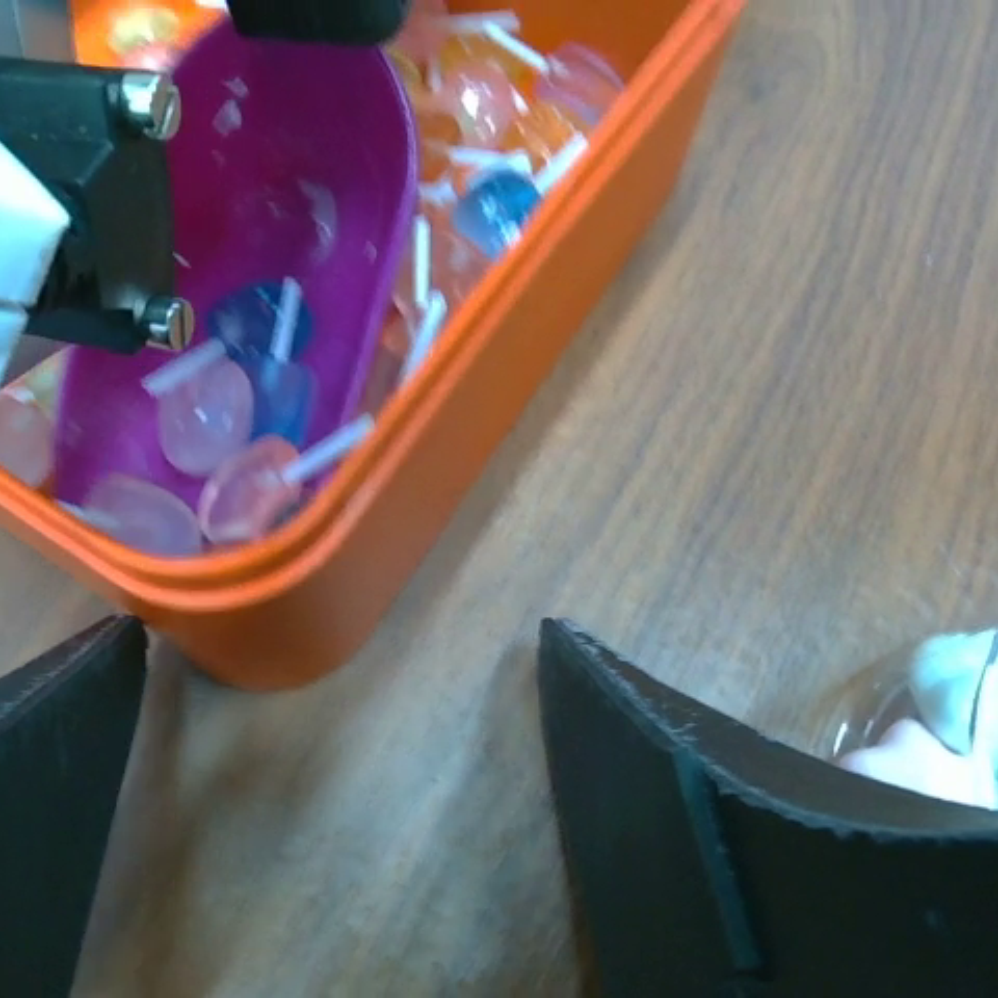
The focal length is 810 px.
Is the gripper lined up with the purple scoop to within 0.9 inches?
no

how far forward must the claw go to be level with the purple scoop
3.3 inches

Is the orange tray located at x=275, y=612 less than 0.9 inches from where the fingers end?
no

